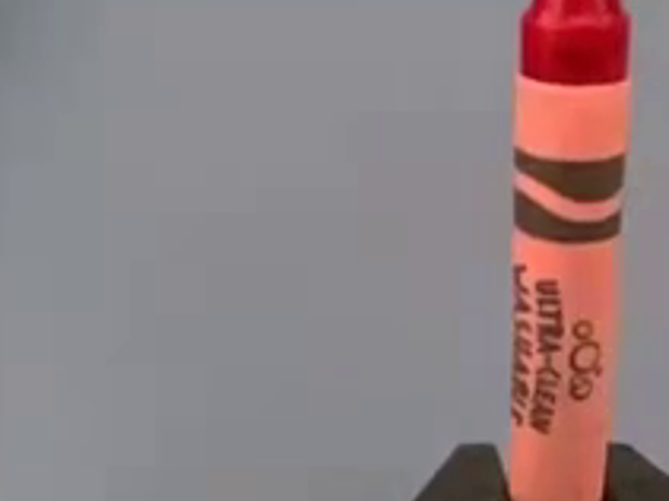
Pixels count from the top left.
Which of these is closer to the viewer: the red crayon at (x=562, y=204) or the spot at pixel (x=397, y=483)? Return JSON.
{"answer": "red crayon at (x=562, y=204)"}
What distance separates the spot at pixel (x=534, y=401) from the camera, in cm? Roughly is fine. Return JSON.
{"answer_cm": 8}
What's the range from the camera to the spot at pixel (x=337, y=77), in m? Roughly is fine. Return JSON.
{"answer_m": 0.28}
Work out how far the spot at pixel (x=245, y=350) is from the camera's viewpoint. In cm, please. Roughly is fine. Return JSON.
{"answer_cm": 28}
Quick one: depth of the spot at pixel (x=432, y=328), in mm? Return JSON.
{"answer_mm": 261}
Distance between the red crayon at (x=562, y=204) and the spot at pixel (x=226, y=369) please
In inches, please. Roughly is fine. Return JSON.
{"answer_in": 8}
